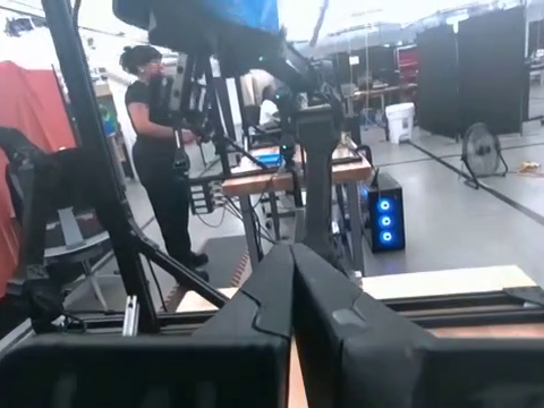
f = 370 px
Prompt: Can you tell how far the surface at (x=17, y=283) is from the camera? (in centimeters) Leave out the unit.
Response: 73

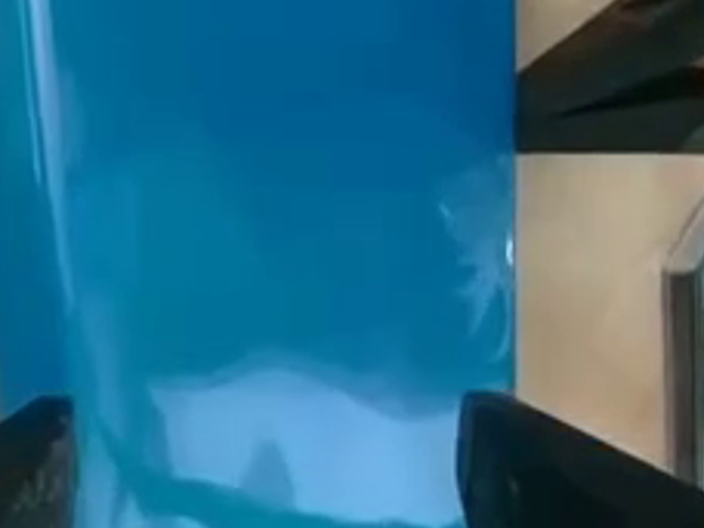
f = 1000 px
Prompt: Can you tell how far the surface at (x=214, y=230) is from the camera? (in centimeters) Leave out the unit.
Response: 15

